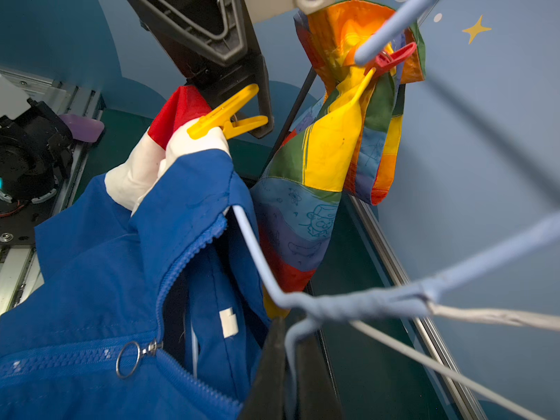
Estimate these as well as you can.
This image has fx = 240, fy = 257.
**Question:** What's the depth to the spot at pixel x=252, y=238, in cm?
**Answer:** 12.9 centimeters

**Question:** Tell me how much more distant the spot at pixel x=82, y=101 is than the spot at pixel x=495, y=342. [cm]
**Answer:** 8.8 centimeters

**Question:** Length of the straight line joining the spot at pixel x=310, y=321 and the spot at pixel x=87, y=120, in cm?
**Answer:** 67.2 centimeters

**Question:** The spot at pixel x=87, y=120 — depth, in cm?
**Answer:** 53.4 centimeters

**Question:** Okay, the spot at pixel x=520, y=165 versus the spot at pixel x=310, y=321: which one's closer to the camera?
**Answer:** the spot at pixel x=310, y=321

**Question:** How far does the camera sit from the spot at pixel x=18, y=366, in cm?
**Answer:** 15.5 centimeters

